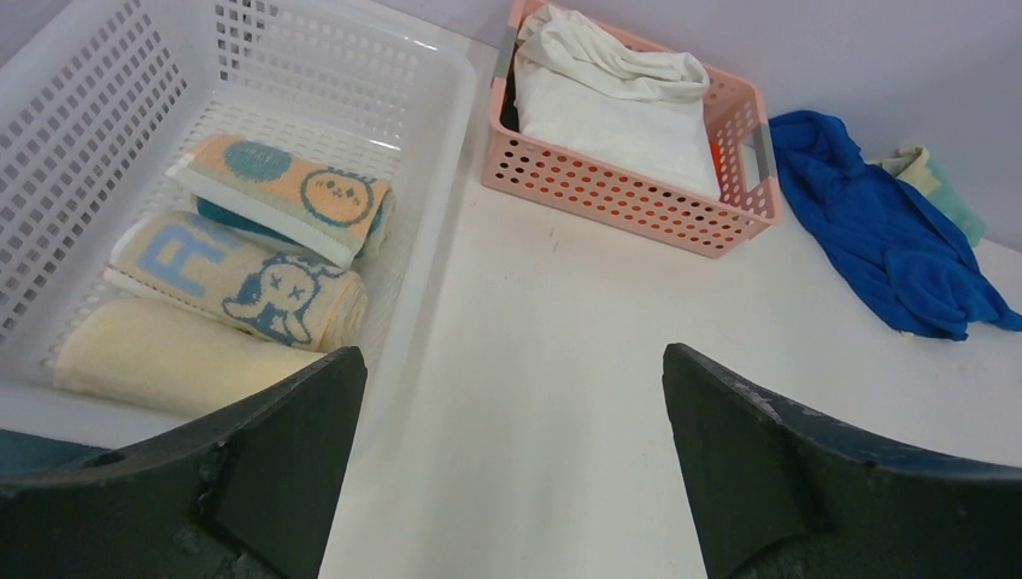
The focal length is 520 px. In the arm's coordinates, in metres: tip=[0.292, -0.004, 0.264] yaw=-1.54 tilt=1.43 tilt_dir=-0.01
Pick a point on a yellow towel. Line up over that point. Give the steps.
Yellow towel: at (282, 296)
Where the gripper would land: (412, 500)
Error right in the image ~ -0.100 m
Error up in the image ~ 0.105 m
Image right, in the arm's axes = (cos(yaw), sin(yaw)) = (cos(-1.54), sin(-1.54)) = (0.031, -1.000)
Image up, in the arm's axes = (-sin(yaw), cos(yaw)) = (1.000, 0.031)
Move = error right * image right + error up * image up = -0.100 * (0.031, -1.000) + 0.105 * (1.000, 0.031) = (0.102, 0.103) m
Target = tip + move = (0.292, -0.004) + (0.102, 0.103) = (0.394, 0.099) m
Length of the move = sqrt(0.102**2 + 0.103**2) = 0.145 m
Already lined up (within 0.02 m)? 0.145 >= 0.02, so no
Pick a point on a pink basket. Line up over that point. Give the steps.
Pink basket: at (534, 169)
Where the gripper would land: (412, 500)
Error right in the image ~ 0.077 m
Error up in the image ~ 0.279 m
Image right, in the arm's axes = (cos(yaw), sin(yaw)) = (cos(-1.54), sin(-1.54)) = (0.031, -1.000)
Image up, in the arm's axes = (-sin(yaw), cos(yaw)) = (1.000, 0.031)
Move = error right * image right + error up * image up = 0.077 * (0.031, -1.000) + 0.279 * (1.000, 0.031) = (0.281, -0.068) m
Target = tip + move = (0.292, -0.004) + (0.281, -0.068) = (0.573, -0.072) m
Length of the move = sqrt(0.281**2 + (-0.068)**2) = 0.289 m
Already lined up (within 0.02 m)? 0.289 >= 0.02, so no
